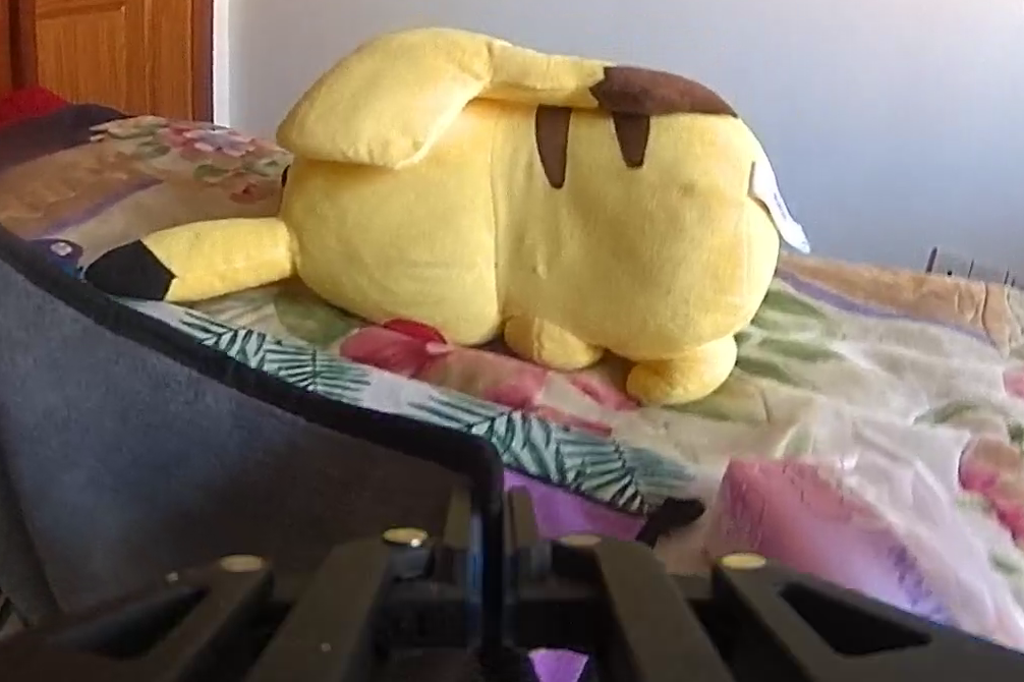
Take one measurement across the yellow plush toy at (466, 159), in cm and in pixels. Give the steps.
Physical size ≈ 20.6 cm
Edges: (432, 327), (492, 39)
Size in pixels = sqrt((492 - 432)^2 + (327 - 39)^2) = 294 px
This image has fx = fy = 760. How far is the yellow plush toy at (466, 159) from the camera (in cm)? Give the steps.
Depth = focal length * physical size / size in pixels = 760 * 20.6 / 294 = 53.3 cm
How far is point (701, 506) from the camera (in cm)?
35.7
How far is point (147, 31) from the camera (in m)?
1.483
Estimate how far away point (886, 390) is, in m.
0.519
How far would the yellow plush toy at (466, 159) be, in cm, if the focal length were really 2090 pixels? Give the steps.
Depth = focal length * physical size / size in pixels = 2090 * 20.6 / 294 = 146.4 cm
